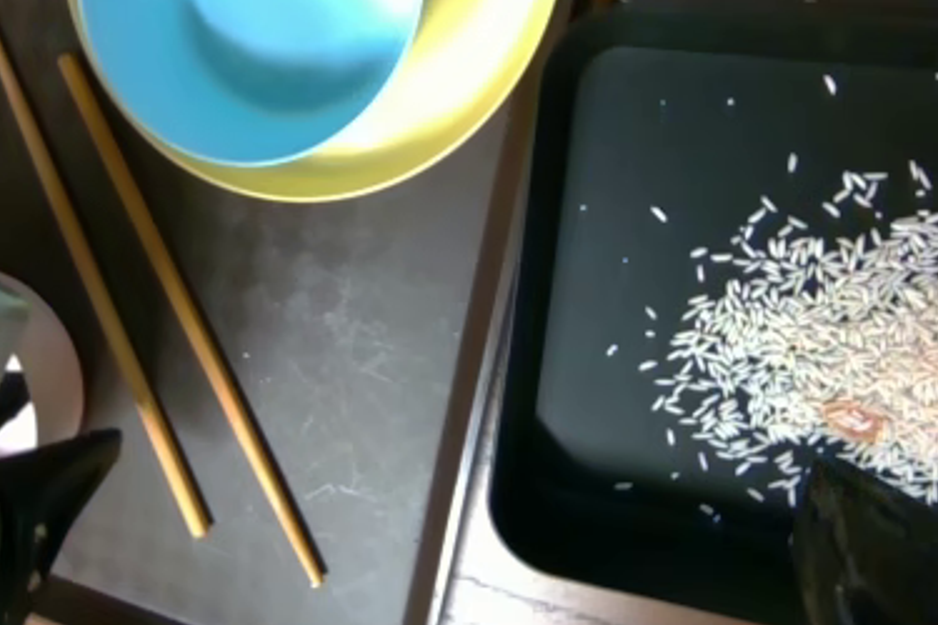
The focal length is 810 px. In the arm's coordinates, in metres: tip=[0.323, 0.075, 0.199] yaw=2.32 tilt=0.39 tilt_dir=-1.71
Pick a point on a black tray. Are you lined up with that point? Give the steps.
Black tray: at (601, 521)
Going straight down, the gripper lands at: (529, 259)
Error right in the image ~ 0.028 m
Error up in the image ~ -0.098 m
Image right, in the arm's axes = (cos(yaw), sin(yaw)) = (cos(2.32), sin(2.32)) = (-0.681, 0.732)
Image up, in the arm's axes = (-sin(yaw), cos(yaw)) = (-0.732, -0.681)
Move = error right * image right + error up * image up = 0.028 * (-0.681, 0.732) + (-0.098) * (-0.732, -0.681) = (0.053, 0.087) m
New position = tip + move = (0.323, 0.075) + (0.053, 0.087) = (0.376, 0.162) m
Distance to move = sqrt(0.053**2 + 0.087**2) = 0.102 m
Lined up (within 0.02 m)? 0.102 >= 0.02, so no
